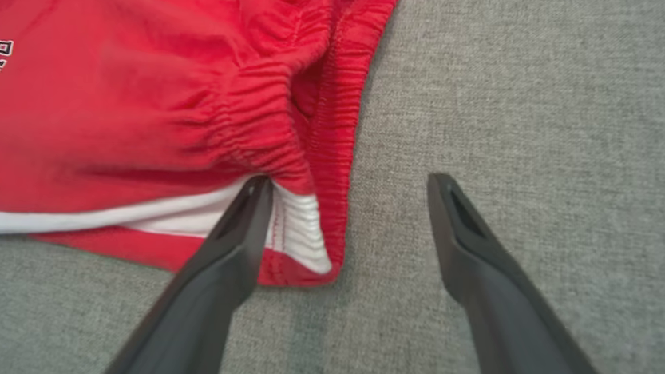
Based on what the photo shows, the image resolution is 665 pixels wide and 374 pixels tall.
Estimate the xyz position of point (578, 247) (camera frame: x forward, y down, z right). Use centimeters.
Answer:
(10.4, 1.6, 6.5)

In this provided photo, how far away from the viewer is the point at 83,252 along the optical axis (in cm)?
14.7

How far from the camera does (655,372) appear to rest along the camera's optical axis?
91 mm

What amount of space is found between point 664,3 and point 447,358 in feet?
0.442

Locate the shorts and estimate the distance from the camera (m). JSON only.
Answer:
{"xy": [176, 71], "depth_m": 0.136}

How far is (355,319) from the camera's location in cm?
11.3

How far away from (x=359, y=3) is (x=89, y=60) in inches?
4.83

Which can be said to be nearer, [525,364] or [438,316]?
[525,364]

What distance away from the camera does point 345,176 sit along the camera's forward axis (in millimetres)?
122

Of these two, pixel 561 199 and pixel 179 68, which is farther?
pixel 179 68

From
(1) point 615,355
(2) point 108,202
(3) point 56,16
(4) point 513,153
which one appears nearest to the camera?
(1) point 615,355

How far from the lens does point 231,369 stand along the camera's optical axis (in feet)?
0.385

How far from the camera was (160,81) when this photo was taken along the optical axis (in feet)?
0.451

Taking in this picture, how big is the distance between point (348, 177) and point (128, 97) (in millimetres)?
88

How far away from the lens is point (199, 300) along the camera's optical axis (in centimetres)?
7.3

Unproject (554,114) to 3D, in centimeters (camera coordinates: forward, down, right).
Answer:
(11.7, -2.2, 6.8)

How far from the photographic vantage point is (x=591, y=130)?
113 mm

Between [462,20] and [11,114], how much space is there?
193 mm
